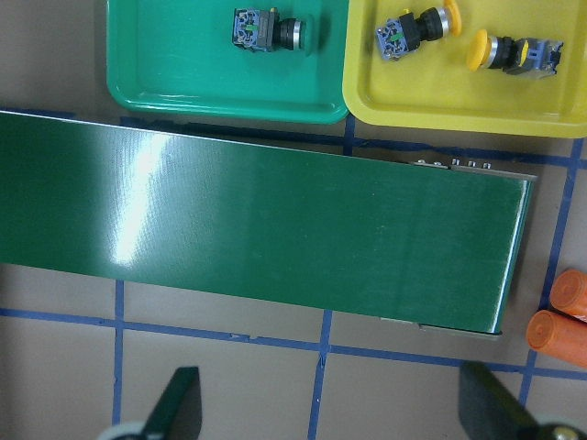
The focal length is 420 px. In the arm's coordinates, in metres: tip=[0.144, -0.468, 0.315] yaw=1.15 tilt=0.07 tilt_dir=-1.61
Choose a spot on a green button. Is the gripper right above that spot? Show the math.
Green button: at (271, 31)
Where the gripper would land: (326, 249)
Error right in the picture ≈ -0.050 m
Error up in the picture ≈ 0.210 m
Picture right, in the arm's axes = (cos(yaw), sin(yaw)) = (cos(1.15), sin(1.15)) = (0.408, 0.913)
Picture up, in the arm's axes = (-sin(yaw), cos(yaw)) = (-0.913, 0.408)
Move = error right × picture right + error up × picture up = -0.050 × (0.408, 0.913) + 0.210 × (-0.913, 0.408) = (-0.212, 0.040) m
Target = tip + move = (0.144, -0.468) + (-0.212, 0.040) = (-0.068, -0.428) m
Length of the move = √((-0.212)² + 0.040²) = 0.216 m
Lined up (within 0.02 m)? 0.216 ≥ 0.02, so no
